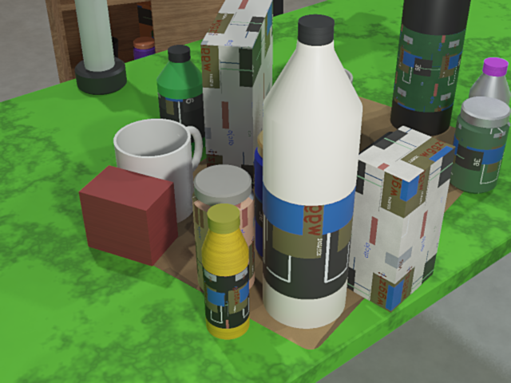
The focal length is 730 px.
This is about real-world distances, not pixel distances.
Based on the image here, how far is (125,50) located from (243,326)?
1.912 m

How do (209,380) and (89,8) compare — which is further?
(89,8)

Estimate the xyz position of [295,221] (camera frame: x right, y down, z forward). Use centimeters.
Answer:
(3.7, 2.7, 66.7)

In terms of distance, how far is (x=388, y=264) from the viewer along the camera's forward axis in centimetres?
73.1

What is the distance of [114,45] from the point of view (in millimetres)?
2291

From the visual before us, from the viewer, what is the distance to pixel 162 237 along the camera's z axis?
2.718ft

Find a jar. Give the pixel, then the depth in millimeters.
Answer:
[479,144], 888 millimeters

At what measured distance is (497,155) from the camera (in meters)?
0.902

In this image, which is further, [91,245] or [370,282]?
[91,245]

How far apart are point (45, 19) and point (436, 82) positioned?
2.898 metres

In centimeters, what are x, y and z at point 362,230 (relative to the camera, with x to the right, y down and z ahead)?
(10.8, 4.0, 73.5)

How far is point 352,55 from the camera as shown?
1284mm

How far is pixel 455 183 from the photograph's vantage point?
3.074 feet

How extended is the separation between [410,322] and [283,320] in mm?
1178

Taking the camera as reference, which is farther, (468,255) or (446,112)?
(446,112)

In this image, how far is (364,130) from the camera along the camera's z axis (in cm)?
106.9

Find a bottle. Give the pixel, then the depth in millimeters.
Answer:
(225, 274), 681 millimeters

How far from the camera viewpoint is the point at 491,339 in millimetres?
1800

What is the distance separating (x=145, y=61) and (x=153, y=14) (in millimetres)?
920
